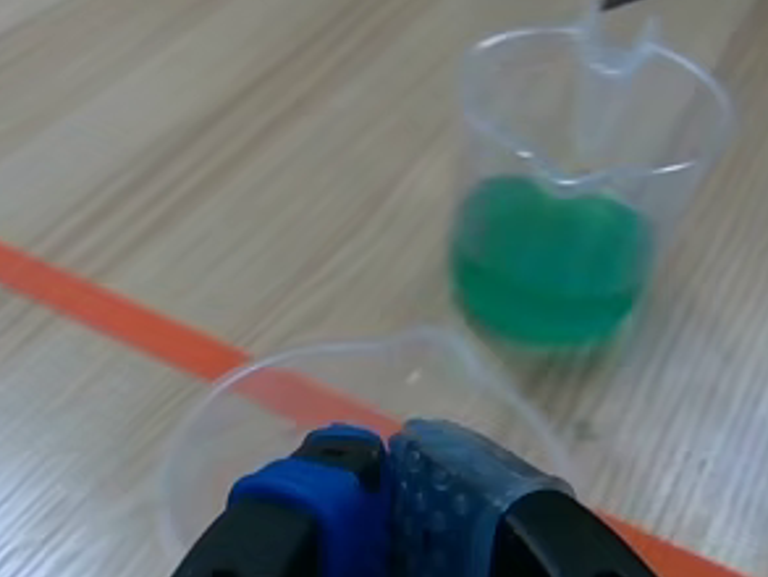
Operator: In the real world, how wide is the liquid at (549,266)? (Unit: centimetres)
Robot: 7.0 cm
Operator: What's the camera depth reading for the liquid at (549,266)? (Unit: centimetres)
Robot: 35.6 cm
